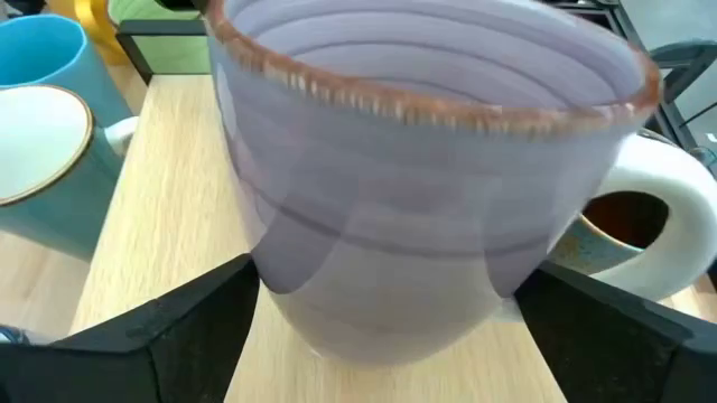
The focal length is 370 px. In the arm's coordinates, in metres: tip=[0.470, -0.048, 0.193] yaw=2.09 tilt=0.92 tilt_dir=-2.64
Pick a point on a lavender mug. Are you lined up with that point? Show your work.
Lavender mug: pixel (434, 118)
Spot straight below the gripper: (379, 313)
Error right in the picture ≈ -0.002 m
Error up in the picture ≈ -0.010 m (measured parallel to the ground, though from here the point appears above the landing spot)
Picture right, in the arm's axes = (cos(yaw), sin(yaw)) = (cos(2.09), sin(2.09)) = (-0.496, 0.868)
Picture up, in the arm's axes = (-sin(yaw), cos(yaw)) = (-0.868, -0.496)
Move = error right × picture right + error up × picture up = -0.002 × (-0.496, 0.868) + (-0.010) × (-0.868, -0.496) = (0.010, 0.003) m
Target = tip + move = (0.470, -0.048) + (0.010, 0.003) = (0.480, -0.045) m
Length of the move = √(0.010² + 0.003²) = 0.010 m
Lined up (within 0.02 m)? 0.010 < 0.02, so yes
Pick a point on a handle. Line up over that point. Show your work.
Handle: pixel (118, 133)
Spot straight below the gripper: (379, 313)
Error right in the picture ≈ -0.172 m
Error up in the picture ≈ 0.129 m
Picture right, in the arm's axes = (cos(yaw), sin(yaw)) = (cos(2.09), sin(2.09)) = (-0.496, 0.868)
Picture up, in the arm's axes = (-sin(yaw), cos(yaw)) = (-0.868, -0.496)
Move = error right × picture right + error up × picture up = -0.172 × (-0.496, 0.868) + 0.129 × (-0.868, -0.496) = (-0.027, -0.213) m
Target = tip + move = (0.470, -0.048) + (-0.027, -0.213) = (0.443, -0.261) m
Length of the move = √((-0.027)² + (-0.213)²) = 0.215 m
Already lined up (within 0.02 m)? 0.215 ≥ 0.02, so no
